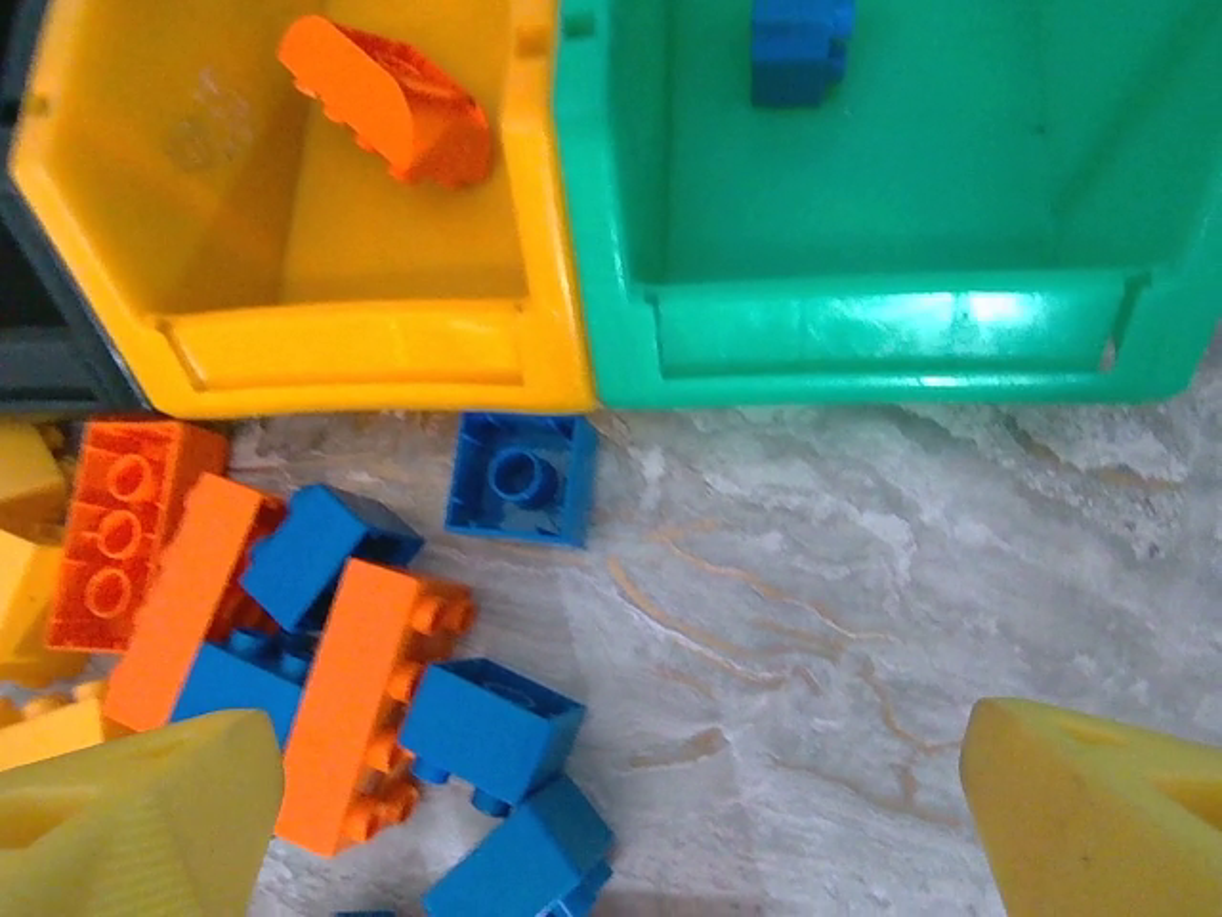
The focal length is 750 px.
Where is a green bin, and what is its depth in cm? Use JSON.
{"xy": [881, 325], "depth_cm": 15.1}
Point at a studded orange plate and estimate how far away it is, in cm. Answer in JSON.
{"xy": [115, 526], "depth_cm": 20.5}
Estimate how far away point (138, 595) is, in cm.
20.0
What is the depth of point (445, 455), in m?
0.211
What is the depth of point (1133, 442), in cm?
17.4
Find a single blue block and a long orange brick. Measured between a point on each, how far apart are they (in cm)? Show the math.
Single blue block: at (804, 46), depth ≈ 18.4 cm
Long orange brick: at (363, 698), depth ≈ 16.8 cm
Offset in the image plane ≈ 18.8 cm
Depth offset = 18.4 - 16.8 = 1.6 cm
Straight-line distance = sqrt(offset in the image plane^2 + depth offset^2) = sqrt(18.8^2 + 1.6^2) = 18.9 cm
